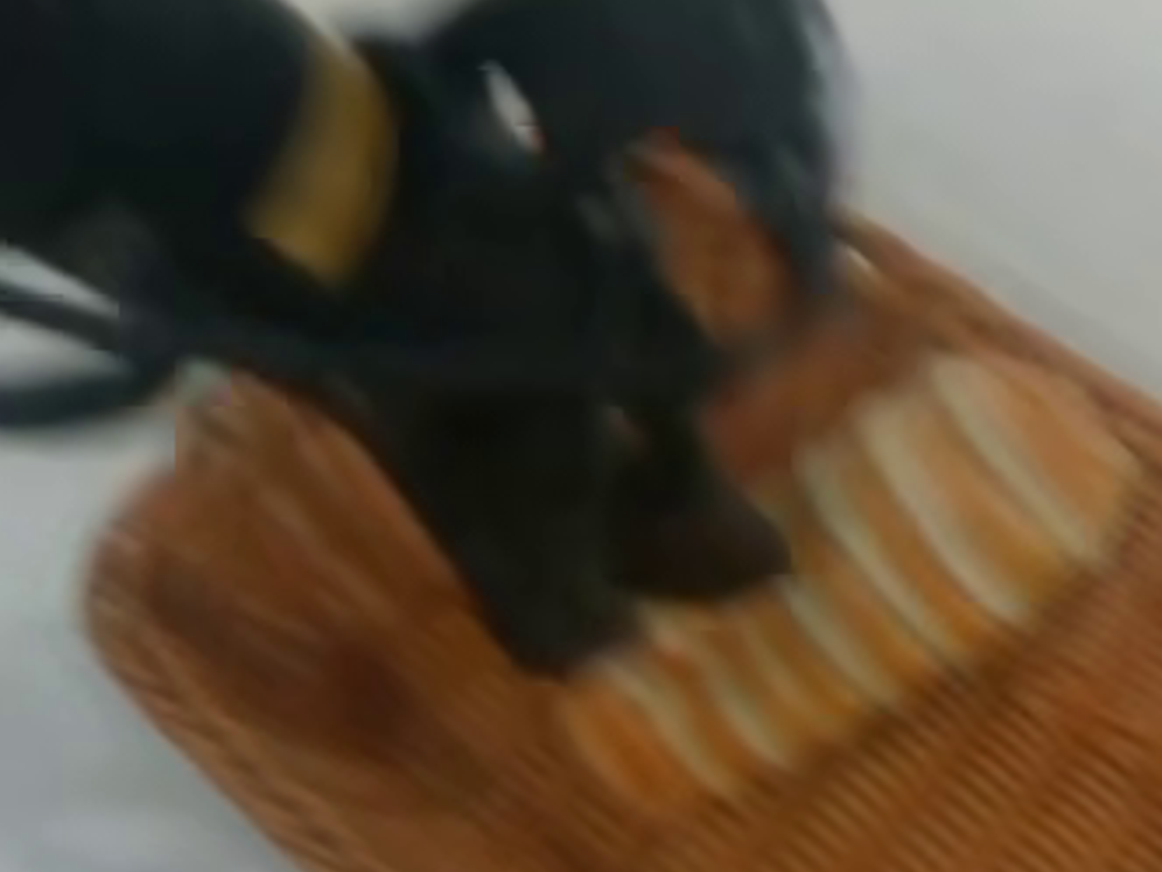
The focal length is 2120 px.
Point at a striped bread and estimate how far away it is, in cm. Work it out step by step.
Position in the image: (967, 492)
Opposite edges: (618, 794), (1083, 396)
Size in the image = sqrt((1083 - 618)^2 + (794 - 396)^2) = 612 px
Actual size: about 14.4 cm
Depth = focal length * actual size / size in the image = 2120 * 14.4 / 612 = 49.9 cm
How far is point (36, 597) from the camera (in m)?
0.60
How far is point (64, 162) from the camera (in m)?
0.35
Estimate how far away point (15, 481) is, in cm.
61.6
